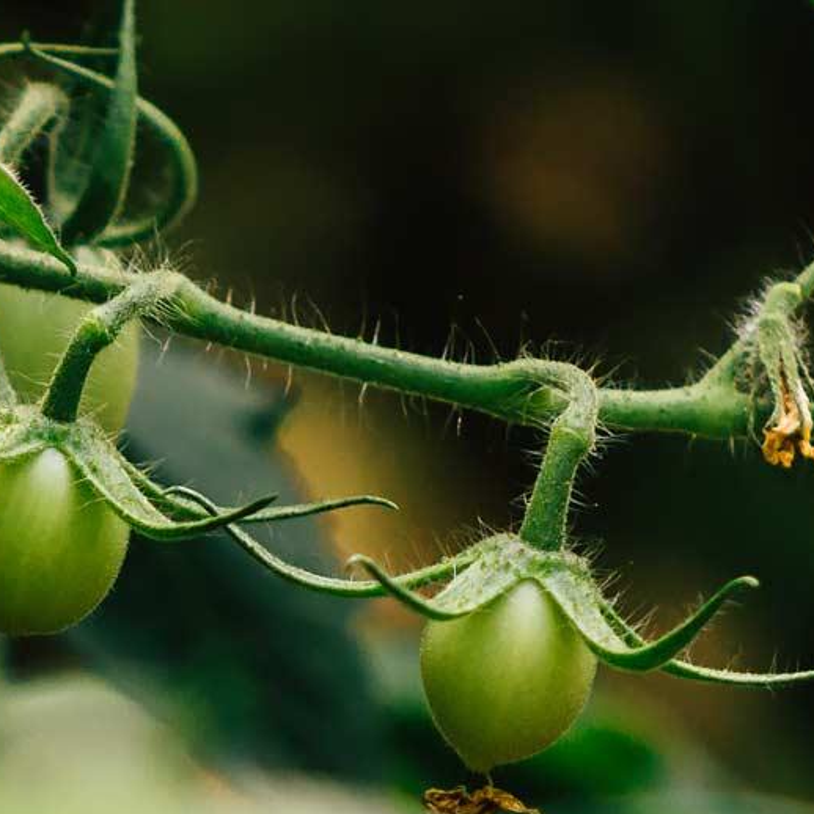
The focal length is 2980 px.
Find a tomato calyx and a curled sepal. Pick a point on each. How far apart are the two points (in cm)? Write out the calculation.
Tomato calyx: at (38, 434), depth ≈ 22.0 cm
Curled sepal: at (329, 582), depth ≈ 21.5 cm
Gap across the image ≈ 2.4 cm
Depth gap = 22.0 − 21.5 = 0.5 cm
Straight-line distance = √(gap across the image² + depth gap²) = √(2.4² + 0.5²) = 2.5 cm
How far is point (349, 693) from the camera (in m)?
0.338
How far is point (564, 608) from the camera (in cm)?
22.3
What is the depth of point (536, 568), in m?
0.225
